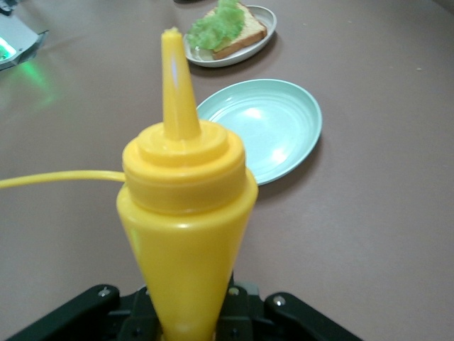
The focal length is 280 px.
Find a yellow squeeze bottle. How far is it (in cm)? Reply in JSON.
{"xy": [186, 198], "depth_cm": 6.9}
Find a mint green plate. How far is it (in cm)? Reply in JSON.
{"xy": [273, 114], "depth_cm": 40.7}
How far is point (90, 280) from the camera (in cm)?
34.0
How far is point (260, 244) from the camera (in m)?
0.306
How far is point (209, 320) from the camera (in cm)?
9.5
